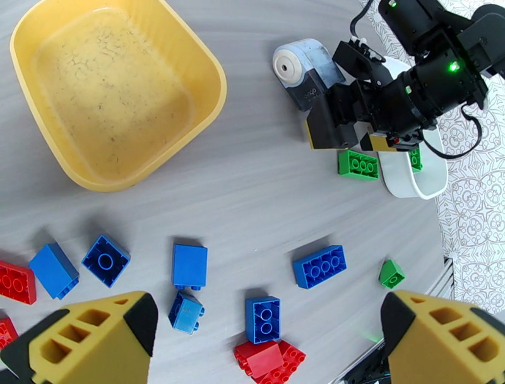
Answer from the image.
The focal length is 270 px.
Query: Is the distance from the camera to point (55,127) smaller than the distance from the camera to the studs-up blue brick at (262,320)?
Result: yes
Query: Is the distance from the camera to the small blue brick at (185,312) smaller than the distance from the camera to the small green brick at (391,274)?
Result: yes
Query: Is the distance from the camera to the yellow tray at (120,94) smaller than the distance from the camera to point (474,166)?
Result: yes
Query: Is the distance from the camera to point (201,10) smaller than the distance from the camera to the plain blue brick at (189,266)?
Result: no
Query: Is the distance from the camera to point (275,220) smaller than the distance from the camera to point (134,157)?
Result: no
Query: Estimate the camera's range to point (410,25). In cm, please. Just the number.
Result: 17.6
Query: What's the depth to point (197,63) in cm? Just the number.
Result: 22.9
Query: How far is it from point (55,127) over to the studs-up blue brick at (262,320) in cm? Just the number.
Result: 28.7
